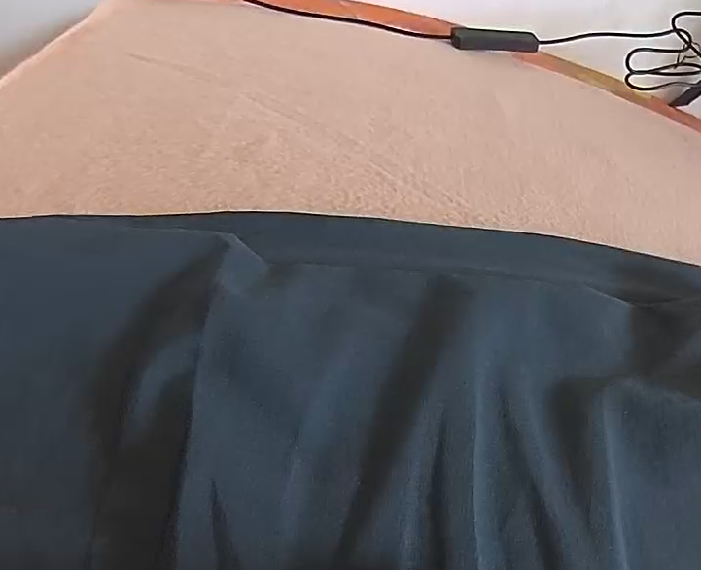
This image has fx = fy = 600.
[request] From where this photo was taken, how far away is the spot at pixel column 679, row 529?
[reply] about 13.3 centimeters
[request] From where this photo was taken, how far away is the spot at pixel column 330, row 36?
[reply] about 39.8 centimeters
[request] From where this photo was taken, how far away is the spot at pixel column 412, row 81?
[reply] about 35.3 centimeters
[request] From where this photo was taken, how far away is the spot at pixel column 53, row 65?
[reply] about 30.3 centimeters
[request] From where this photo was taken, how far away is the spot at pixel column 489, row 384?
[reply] about 15.9 centimeters
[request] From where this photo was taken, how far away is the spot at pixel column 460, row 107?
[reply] about 33.6 centimeters
